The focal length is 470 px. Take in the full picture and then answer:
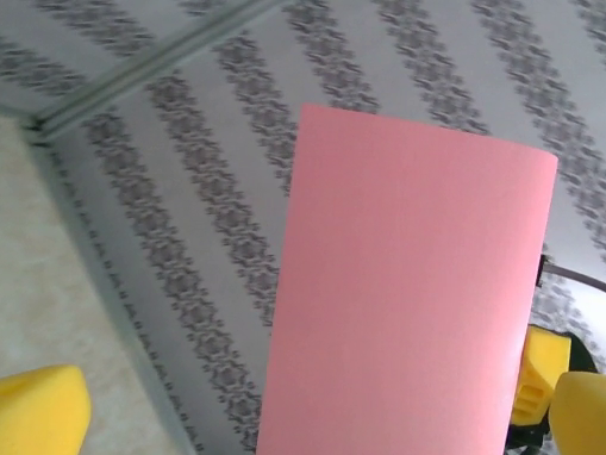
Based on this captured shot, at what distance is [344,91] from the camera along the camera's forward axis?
752 millimetres

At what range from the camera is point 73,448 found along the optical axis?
0.09 metres

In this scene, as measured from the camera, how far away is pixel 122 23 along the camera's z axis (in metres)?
0.67

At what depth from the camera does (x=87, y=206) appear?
2.687 feet

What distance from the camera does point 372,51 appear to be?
74.2 cm

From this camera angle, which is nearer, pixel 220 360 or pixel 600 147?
pixel 600 147

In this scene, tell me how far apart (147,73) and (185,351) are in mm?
475

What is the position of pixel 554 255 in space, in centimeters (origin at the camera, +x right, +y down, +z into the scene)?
(39.1, 4.3, 71.4)

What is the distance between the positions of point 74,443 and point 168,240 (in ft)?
2.43

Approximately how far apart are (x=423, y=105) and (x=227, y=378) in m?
0.56

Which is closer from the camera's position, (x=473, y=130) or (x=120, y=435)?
(x=120, y=435)

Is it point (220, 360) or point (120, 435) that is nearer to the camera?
point (120, 435)

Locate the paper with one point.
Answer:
[407,312]

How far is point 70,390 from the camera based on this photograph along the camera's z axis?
90 mm

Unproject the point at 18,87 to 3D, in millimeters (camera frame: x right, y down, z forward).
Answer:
(-417, -205, 689)

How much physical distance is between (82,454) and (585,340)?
2.358 ft

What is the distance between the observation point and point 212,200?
0.80 m

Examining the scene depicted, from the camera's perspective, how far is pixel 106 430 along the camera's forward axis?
0.59 meters
